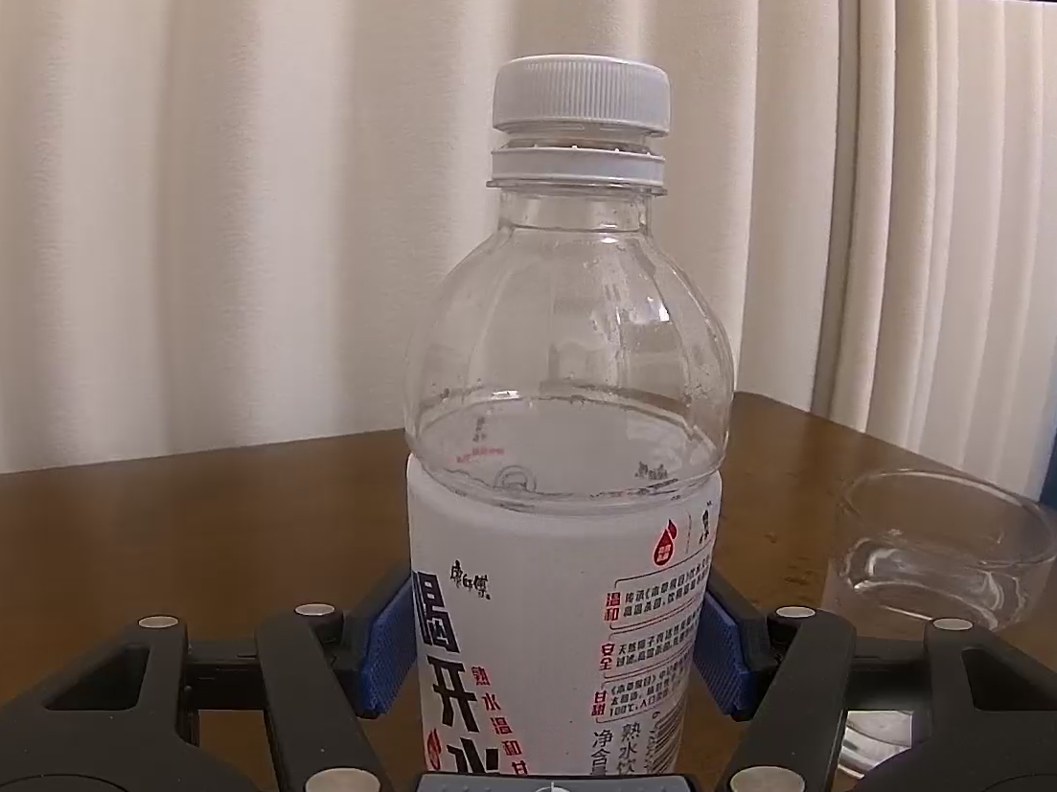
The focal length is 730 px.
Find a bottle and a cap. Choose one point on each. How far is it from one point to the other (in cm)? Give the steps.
Bottle: pixel (564, 452), depth ≈ 10.9 cm
Cap: pixel (582, 92), depth ≈ 10.5 cm
Gap across the image ≈ 5.6 cm
Depth gap = 10.9 − 10.5 = 0.4 cm
Straight-line distance = √(gap across the image² + depth gap²) = √(5.6² + 0.4²) = 5.6 cm
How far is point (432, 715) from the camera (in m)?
0.13
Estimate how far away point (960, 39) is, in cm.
73.5
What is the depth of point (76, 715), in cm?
6.5
